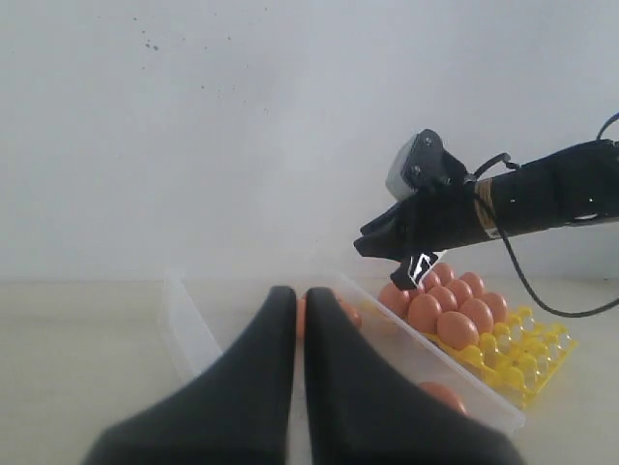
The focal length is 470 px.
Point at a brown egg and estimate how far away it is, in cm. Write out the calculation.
Location: (456, 329)
Opposite edges: (457, 312), (457, 350)
Apparent span = 350 - 312 = 38 px
Actual span ~ 4.6 cm
Depth = focal length * actual span / apparent span = 470 * 4.6 / 38 = 56.9 cm
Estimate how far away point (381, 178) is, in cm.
72.4
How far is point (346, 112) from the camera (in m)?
0.668
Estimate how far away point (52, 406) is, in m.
0.421
